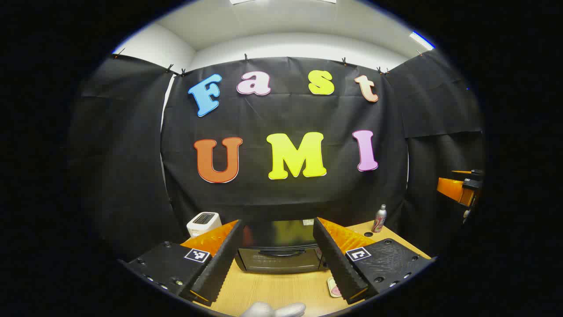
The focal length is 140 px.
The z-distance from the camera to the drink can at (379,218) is 479 millimeters.
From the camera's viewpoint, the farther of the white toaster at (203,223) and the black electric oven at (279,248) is the white toaster.
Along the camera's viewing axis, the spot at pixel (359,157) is 740 millimeters out.
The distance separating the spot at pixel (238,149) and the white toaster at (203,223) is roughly 467 millimeters.
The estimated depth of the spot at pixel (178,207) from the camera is 689 millimeters.
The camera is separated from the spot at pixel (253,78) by 758 millimeters.
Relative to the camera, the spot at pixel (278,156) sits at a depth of 747 millimeters.
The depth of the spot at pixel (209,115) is 736 millimeters.
